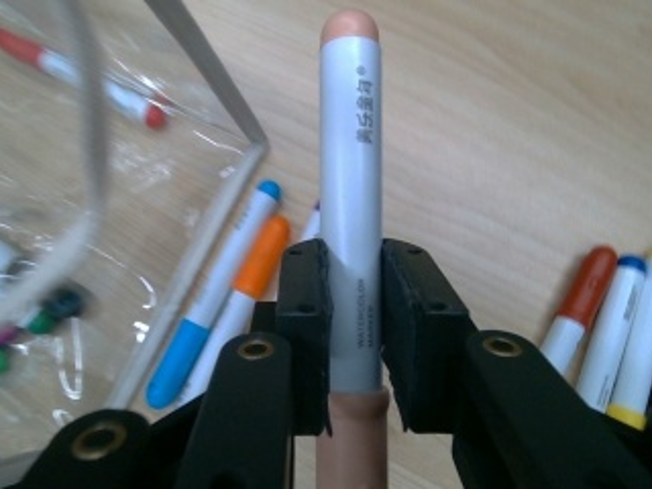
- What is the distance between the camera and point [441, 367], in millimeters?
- Estimated at 80 millimeters.
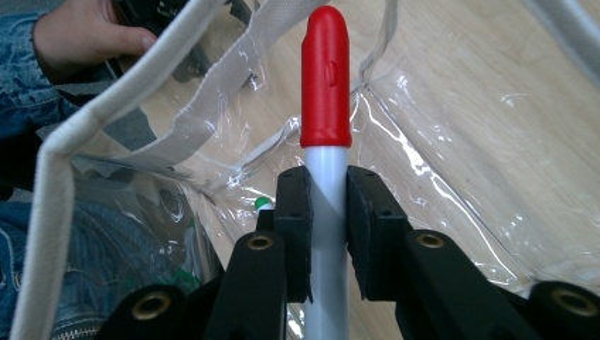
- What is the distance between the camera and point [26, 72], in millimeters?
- Estimated at 299 millimeters.
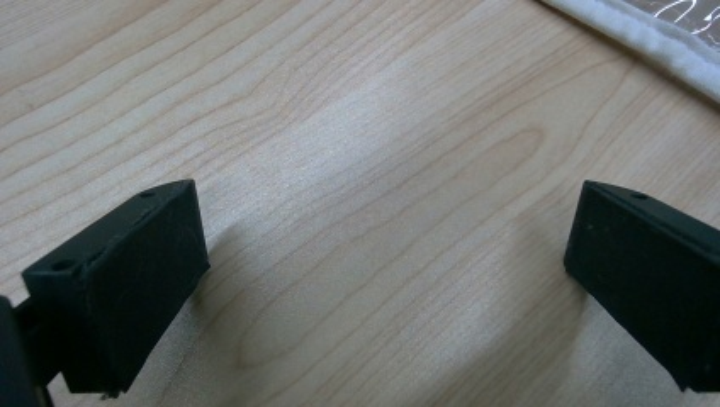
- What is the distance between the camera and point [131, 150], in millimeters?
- Estimated at 110 millimeters.
